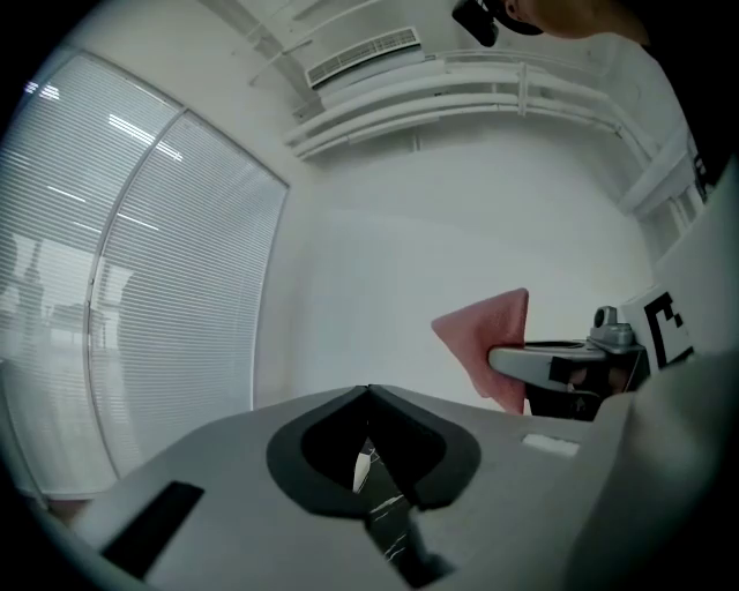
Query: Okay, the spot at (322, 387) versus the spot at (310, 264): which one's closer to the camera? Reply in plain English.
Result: The closer one is the spot at (322, 387).
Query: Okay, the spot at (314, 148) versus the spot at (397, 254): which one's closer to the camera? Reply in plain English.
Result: The closer one is the spot at (397, 254).
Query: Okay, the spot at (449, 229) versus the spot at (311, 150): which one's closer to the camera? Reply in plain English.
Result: The closer one is the spot at (449, 229).
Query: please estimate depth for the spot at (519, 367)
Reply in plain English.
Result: Roughly 4.4 inches.
